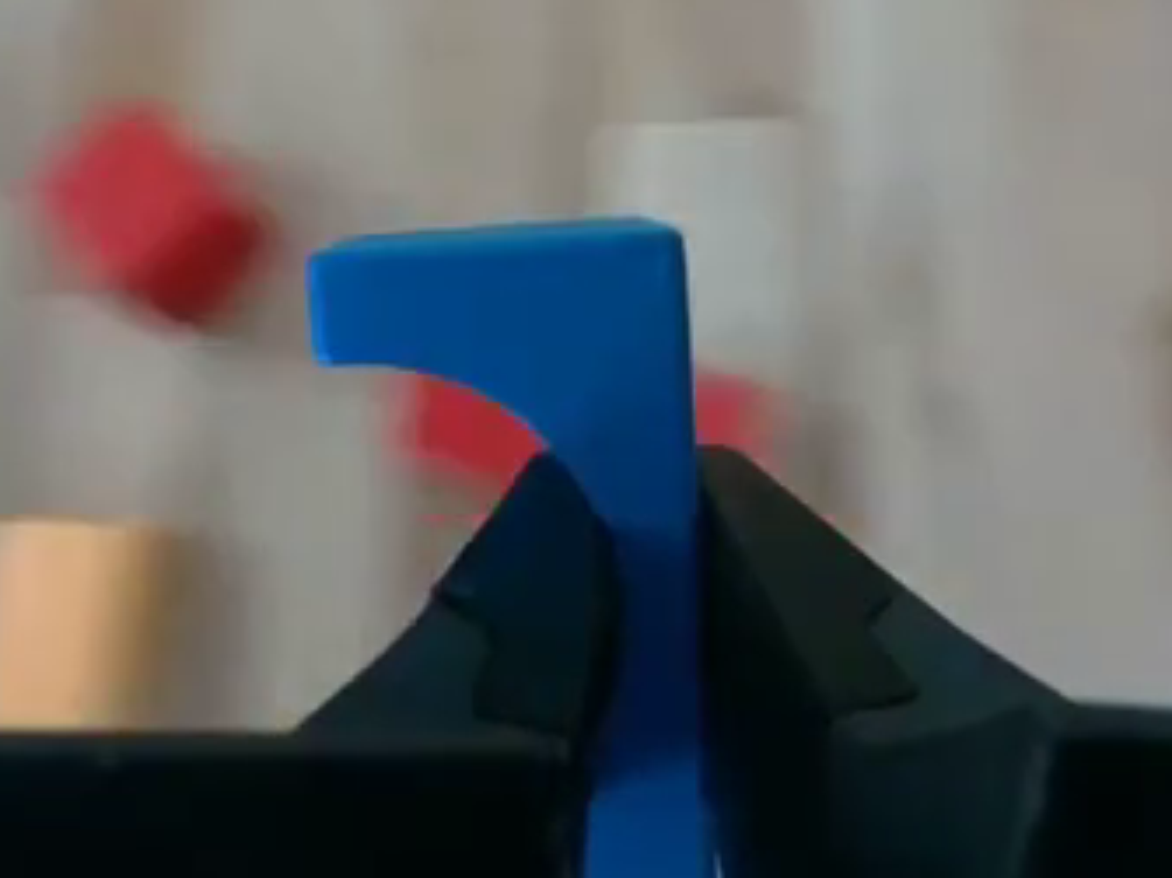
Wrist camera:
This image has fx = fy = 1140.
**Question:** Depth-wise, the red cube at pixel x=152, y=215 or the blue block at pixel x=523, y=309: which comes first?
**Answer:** blue block

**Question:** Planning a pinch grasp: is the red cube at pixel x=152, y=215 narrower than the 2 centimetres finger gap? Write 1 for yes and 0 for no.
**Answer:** 0

